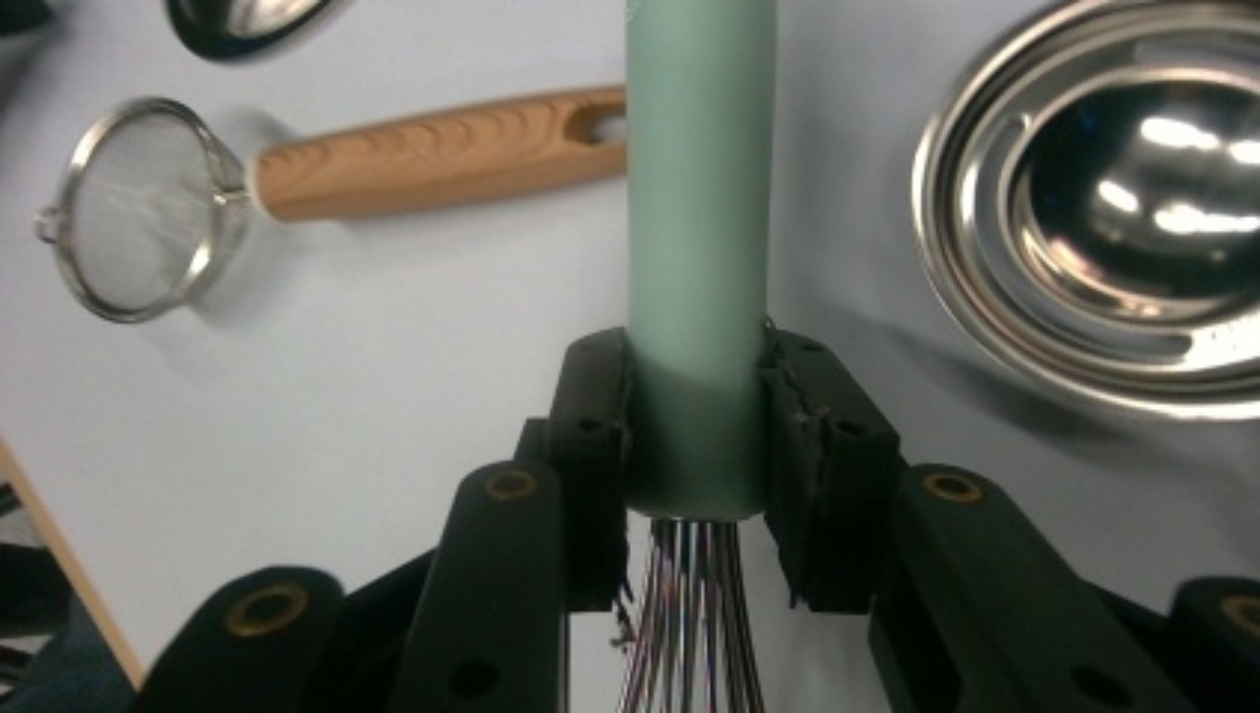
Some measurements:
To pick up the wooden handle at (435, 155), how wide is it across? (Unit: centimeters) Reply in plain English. The wooden handle at (435, 155) has a width of 2.2 cm.
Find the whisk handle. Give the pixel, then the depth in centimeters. (699, 224), 8.8 cm
